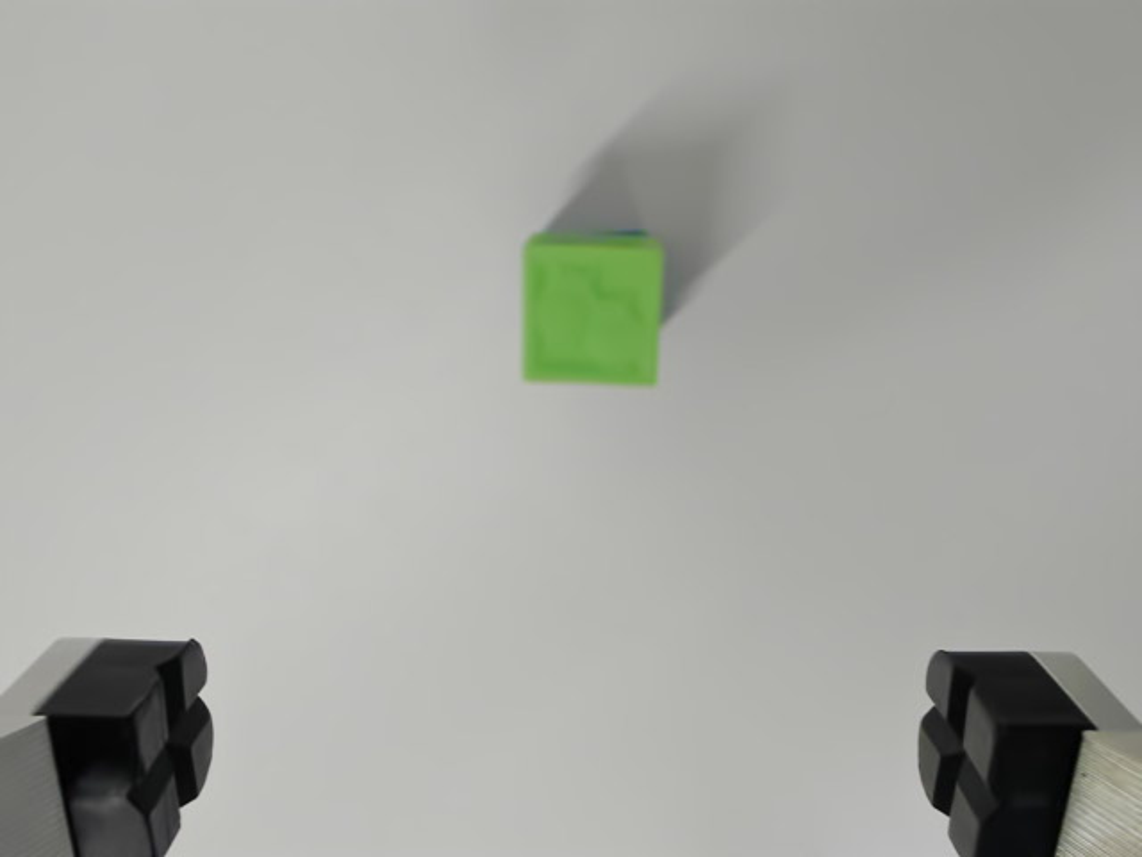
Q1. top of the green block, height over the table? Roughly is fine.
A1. 10 cm.

